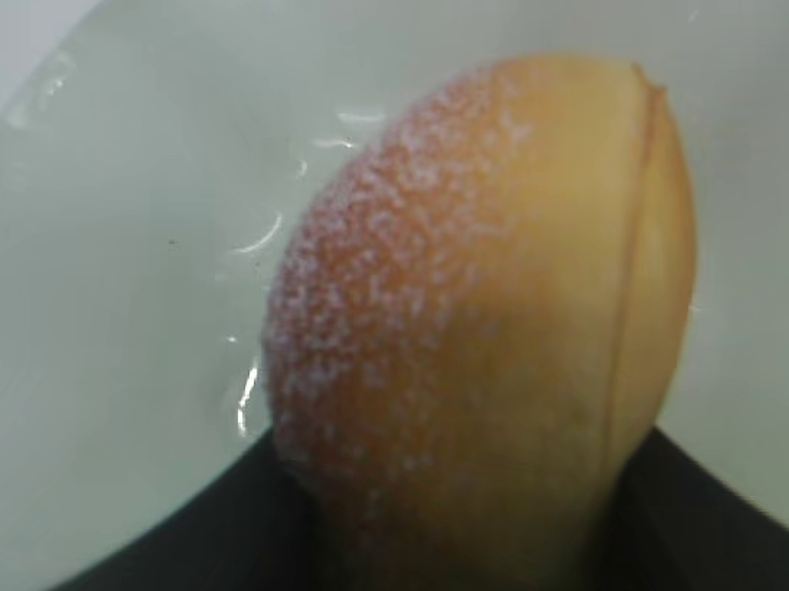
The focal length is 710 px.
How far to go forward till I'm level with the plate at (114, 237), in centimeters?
5.7
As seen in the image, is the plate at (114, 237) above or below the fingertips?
above
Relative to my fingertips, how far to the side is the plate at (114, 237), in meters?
left 0.082
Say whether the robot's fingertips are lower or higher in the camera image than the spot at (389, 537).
higher
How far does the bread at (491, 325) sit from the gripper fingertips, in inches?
1.7
